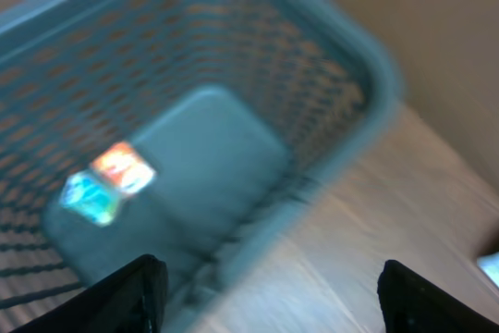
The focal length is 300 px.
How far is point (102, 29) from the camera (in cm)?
31.4
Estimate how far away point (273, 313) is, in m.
0.463
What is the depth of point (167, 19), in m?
0.371
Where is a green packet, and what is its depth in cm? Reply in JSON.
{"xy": [88, 198], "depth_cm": 41.5}
